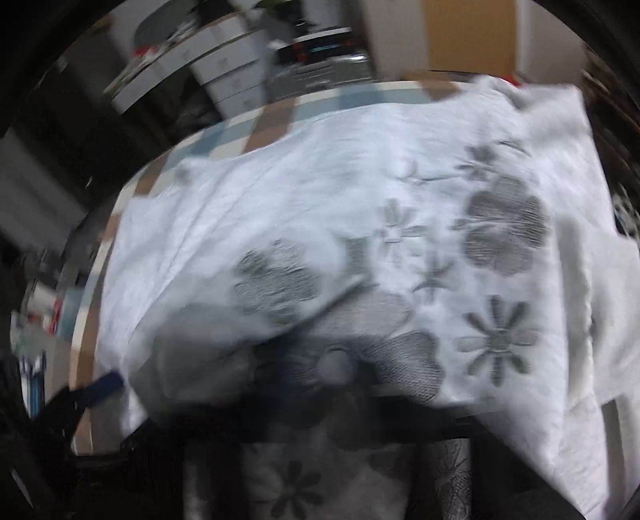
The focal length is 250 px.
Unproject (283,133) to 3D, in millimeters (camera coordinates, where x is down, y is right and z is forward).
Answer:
(-172, -55, 254)

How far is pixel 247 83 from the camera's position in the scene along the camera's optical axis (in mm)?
885

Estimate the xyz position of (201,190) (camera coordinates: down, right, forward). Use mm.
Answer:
(-83, -122, 200)

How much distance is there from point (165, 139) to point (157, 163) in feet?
4.596

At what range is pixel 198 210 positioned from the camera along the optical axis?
0.186 m

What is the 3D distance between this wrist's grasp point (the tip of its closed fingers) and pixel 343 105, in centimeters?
28.6

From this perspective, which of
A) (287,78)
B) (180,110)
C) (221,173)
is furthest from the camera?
(180,110)

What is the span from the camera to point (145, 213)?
0.217m

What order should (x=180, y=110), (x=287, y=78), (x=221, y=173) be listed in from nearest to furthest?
(x=221, y=173), (x=287, y=78), (x=180, y=110)

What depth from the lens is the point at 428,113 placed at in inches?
6.51

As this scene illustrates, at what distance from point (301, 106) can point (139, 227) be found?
0.260m

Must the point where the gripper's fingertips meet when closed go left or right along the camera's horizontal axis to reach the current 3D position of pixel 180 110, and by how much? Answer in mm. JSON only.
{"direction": "left", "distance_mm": 864}

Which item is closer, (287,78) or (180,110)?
(287,78)

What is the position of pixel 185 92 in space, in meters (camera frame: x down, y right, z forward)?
(-1.105, -0.856, 0.963)

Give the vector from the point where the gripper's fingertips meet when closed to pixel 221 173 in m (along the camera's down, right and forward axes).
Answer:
(-0.134, -0.101, 0.069)

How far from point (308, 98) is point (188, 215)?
0.252 meters

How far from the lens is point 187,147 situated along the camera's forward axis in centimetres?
30.4

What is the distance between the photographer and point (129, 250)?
0.647 ft

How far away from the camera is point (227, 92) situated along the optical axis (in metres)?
0.917

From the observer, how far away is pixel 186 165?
0.767 feet

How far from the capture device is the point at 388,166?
152mm

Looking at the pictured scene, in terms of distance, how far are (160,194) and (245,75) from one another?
1.098 m

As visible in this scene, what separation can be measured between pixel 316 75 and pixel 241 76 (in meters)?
0.433

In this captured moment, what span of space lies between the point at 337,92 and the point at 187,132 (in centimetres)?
138.3

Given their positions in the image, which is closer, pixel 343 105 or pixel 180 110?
pixel 343 105
